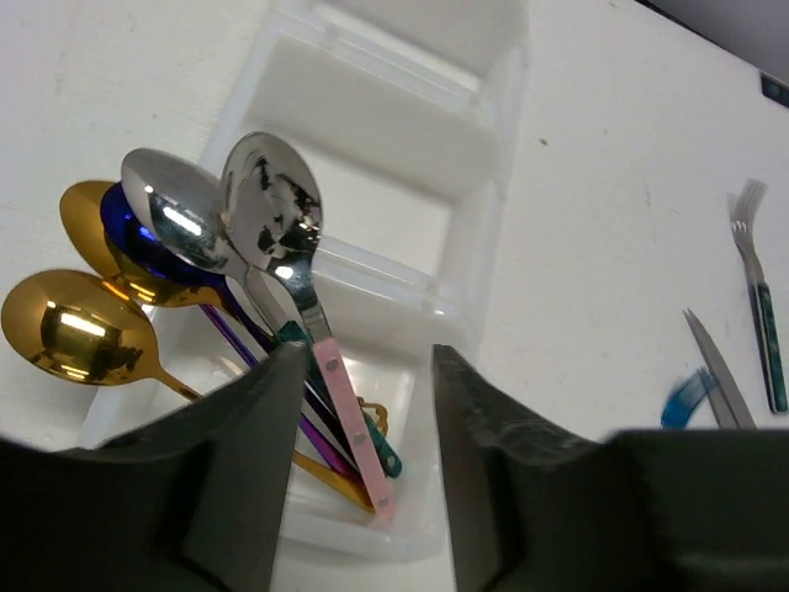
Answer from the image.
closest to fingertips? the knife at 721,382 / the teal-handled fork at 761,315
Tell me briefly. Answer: That would be the knife.
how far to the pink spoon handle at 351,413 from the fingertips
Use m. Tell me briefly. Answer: The pink spoon handle at 351,413 is 0.103 metres away.
